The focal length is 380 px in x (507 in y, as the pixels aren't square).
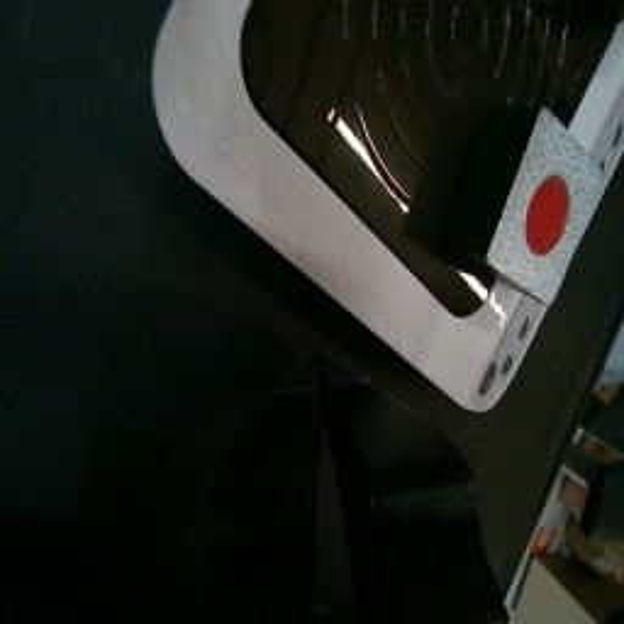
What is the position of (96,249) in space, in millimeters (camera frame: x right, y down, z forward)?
(-67, -15, 118)

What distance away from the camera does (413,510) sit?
2.79 inches

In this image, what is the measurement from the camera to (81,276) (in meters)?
0.12

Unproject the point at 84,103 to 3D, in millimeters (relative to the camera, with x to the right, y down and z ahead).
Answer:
(-66, -46, 109)

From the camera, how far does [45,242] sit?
11.2 cm

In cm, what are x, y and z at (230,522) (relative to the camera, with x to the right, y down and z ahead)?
(-1.5, 2.9, 7.0)

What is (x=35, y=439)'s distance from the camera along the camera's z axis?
12.3 cm

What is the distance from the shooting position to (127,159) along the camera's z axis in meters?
0.12

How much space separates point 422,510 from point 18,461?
12.7cm

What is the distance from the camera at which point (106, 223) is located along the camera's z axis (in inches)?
4.62

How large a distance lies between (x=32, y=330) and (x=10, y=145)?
41mm

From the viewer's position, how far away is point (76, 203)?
11.3 centimetres

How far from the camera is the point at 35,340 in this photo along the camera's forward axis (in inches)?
4.61

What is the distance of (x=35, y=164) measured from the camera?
10.7cm
